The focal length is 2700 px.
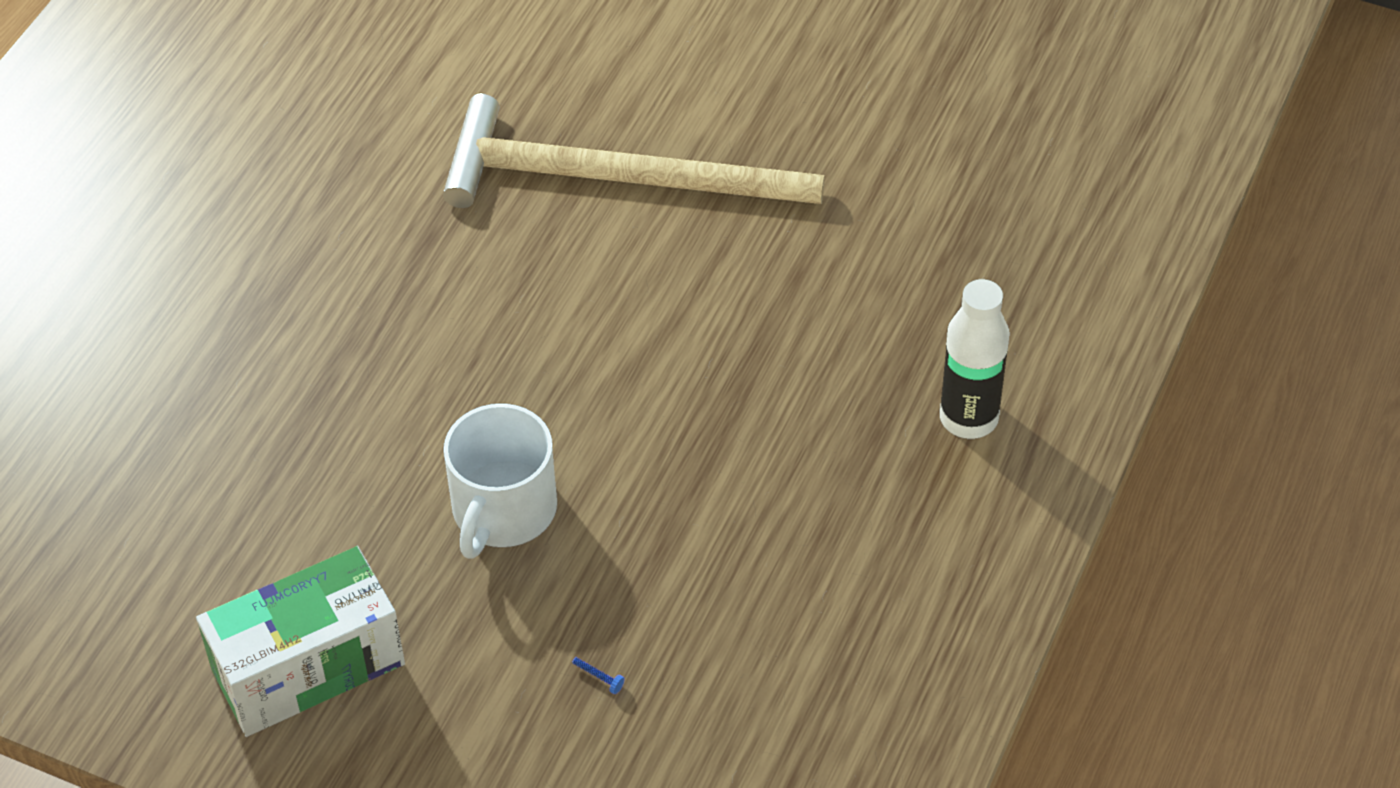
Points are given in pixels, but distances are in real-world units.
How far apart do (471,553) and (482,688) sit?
104 millimetres

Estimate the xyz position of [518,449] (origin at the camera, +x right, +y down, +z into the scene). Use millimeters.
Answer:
(-143, 44, 2125)

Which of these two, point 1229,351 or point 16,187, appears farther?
point 1229,351

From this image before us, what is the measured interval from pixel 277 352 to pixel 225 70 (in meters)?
0.332

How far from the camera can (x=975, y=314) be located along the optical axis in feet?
6.716

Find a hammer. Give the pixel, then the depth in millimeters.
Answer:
[607, 165], 2309 millimeters

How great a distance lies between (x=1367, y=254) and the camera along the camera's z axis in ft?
10.654

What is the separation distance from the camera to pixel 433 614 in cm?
205.8

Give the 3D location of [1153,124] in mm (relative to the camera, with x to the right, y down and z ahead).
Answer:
(397, -236, 2362)

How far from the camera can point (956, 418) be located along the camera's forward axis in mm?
2140

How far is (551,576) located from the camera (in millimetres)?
2078

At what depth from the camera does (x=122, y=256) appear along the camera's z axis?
2281 millimetres

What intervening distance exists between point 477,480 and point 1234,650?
110.1cm

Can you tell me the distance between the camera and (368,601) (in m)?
1.977

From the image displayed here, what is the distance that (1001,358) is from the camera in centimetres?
208.6

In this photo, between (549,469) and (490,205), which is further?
(490,205)

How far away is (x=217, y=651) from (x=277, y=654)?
0.144 ft

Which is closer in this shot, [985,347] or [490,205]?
[985,347]

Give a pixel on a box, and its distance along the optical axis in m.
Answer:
(301, 640), 1.957 m
